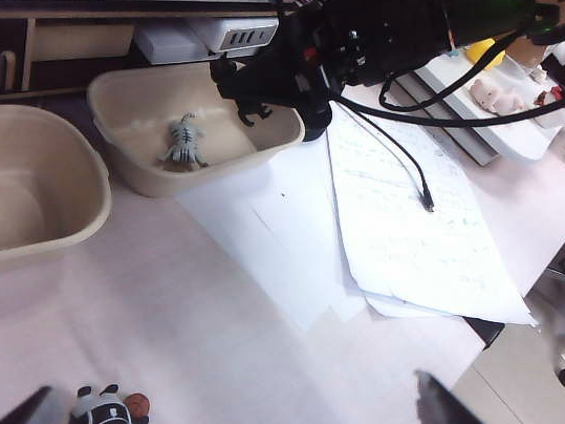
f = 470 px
Q: which one closer to camera, the black cap @ (107, 422) or the point at (305, 193)?
A: The black cap @ (107, 422).
Q: Answer this for the image: the point at (95, 62) closer to the camera than the point at (27, 139)?
A: No.
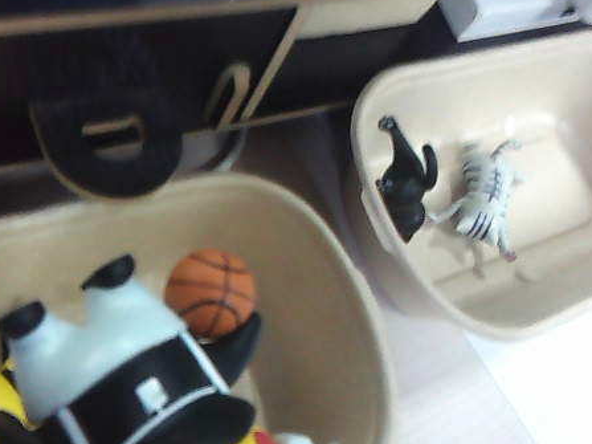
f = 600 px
Q: which one closer to camera, the thin dark doll @ (407, 175) or the blue-white doll @ (122, 402)?
A: The blue-white doll.
Q: Answer this for the image: the point at (327, 431) closer to the camera than the orange ball @ (211, 290)?
A: No.
